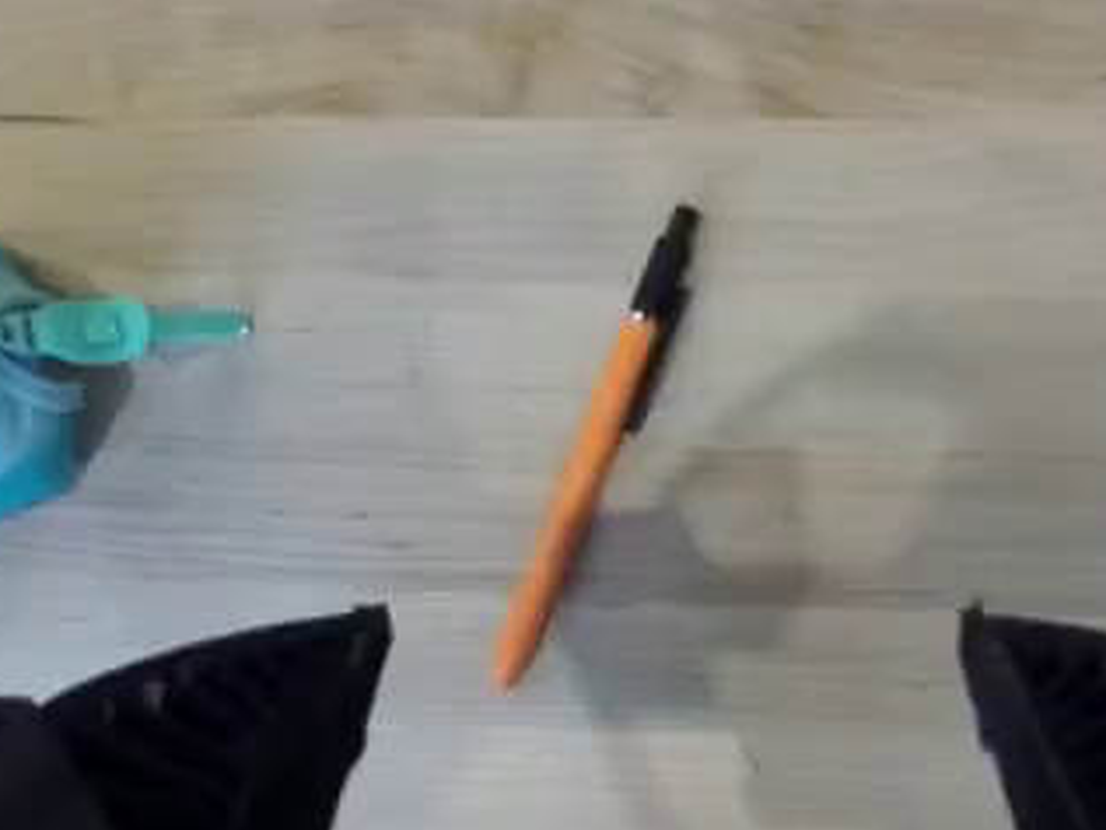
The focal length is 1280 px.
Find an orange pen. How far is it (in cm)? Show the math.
Position in the image: (621, 400)
Edges: (500, 687), (697, 215)
Size in pixels = √((697 − 500)² + (687 − 215)²) = 511 px
Physical size ≈ 14.5 cm
Depth = focal length × physical size ÷ size in pixels = 1280 × 14.5 ÷ 511 = 36.3 cm
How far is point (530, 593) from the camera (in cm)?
36.5
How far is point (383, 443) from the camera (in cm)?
37.5
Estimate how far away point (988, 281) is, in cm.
35.4
